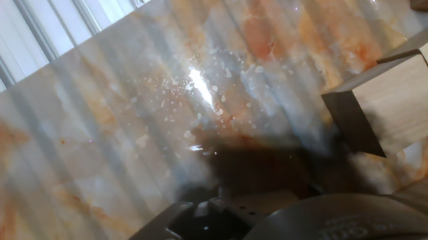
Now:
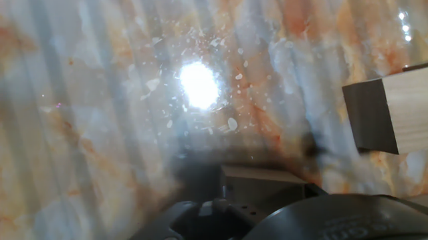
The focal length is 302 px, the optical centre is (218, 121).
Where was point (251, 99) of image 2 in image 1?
[236, 130]
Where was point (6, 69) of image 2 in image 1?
[7, 163]
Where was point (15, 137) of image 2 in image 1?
[33, 222]
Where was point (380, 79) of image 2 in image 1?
[350, 90]
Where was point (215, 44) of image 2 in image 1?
[190, 88]
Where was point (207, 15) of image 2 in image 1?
[175, 63]
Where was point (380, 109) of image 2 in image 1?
[358, 117]
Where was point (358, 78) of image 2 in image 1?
[334, 82]
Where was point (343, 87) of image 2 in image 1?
[322, 95]
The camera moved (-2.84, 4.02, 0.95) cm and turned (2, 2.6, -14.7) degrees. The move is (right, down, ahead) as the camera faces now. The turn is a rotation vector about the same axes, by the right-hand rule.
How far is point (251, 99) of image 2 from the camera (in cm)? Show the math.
In image 1: (236, 130)
Lens distortion: small
With the camera's turn undone = (236, 130) rotated by (-2, -2.6, 14.7) degrees = (218, 143)
Parallax in y = 143 - 99 = 44 px
Pixels from centre = 143 - 121 = 22 px
Depth = (focal length × move down - pixels from centre × move ahead) / parallax = (302 × 4.02 - 22 × 0.95) / 44 = (1214.04 - 20.9) / 44 = 1193.14 / 44 = 27.1 cm
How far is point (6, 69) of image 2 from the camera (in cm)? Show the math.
In image 1: (7, 163)
Lens distortion: small
With the camera's turn undone = (7, 163) rotated by (-2, -2.6, 14.7) degrees = (-20, 116)
Parallax in y = 116 - 69 = 47 px
Pixels from centre = 116 - 121 = -5 px
Depth = (focal length × move down - pixels from centre × move ahead) / parallax = (302 × 4.02 - (-5) × 0.95) / 47 = (1214.04 - (-4.75)) / 47 = 1218.79 / 47 = 25.9 cm
